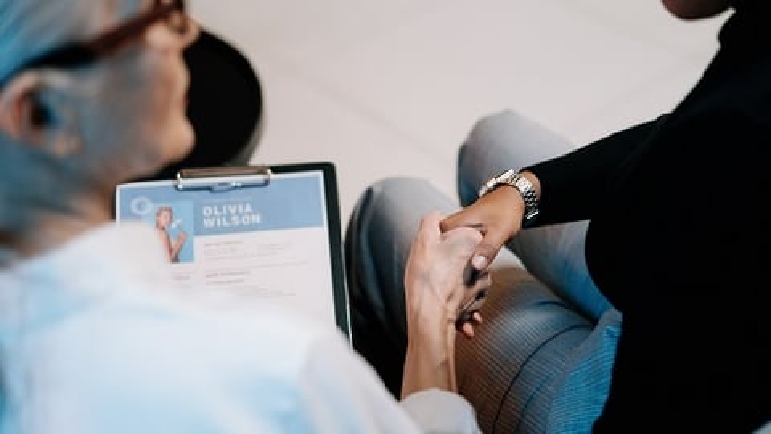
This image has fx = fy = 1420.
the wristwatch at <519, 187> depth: 1.55 metres
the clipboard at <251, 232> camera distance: 1.41 metres
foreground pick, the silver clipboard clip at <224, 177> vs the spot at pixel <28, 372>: the spot at pixel <28, 372>
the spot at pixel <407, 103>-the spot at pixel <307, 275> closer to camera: the spot at pixel <307, 275>
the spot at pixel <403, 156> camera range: 2.23 metres
